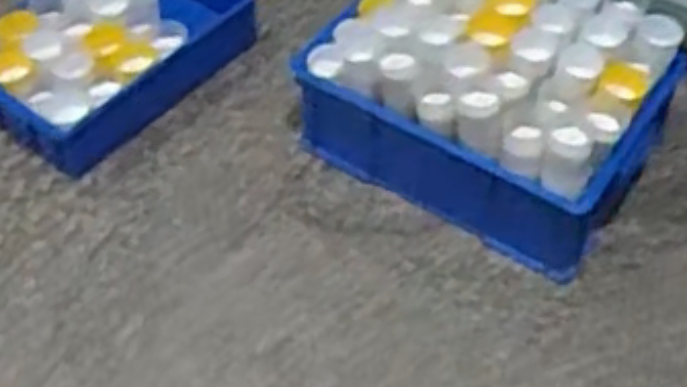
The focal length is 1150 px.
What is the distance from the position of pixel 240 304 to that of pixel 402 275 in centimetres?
21.1

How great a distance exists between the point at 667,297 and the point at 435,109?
1.321 feet

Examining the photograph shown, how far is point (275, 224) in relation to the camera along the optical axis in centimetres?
156.0

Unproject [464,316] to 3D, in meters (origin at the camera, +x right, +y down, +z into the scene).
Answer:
(0.155, 0.156, 1.485)

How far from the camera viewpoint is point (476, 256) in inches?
60.57

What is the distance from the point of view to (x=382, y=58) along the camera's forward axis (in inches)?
57.42

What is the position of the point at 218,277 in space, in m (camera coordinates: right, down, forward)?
(-0.160, 0.107, 1.518)

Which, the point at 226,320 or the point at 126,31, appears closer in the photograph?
the point at 226,320

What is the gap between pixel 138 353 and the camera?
1462 millimetres

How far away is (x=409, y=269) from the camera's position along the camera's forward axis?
1.525 metres

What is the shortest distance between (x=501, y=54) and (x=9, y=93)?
0.677 m

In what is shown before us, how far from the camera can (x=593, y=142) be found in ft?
4.529

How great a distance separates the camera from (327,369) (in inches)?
56.88

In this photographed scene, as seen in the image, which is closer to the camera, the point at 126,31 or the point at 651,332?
the point at 651,332

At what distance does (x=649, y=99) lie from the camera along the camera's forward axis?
144.3 centimetres

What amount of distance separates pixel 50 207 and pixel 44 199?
0.015 meters

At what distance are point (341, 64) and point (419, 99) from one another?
0.420 feet

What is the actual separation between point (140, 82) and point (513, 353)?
0.675 m

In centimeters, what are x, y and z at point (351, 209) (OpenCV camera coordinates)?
(1.2, 2.2, 157.5)

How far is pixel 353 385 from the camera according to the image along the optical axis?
1434 mm
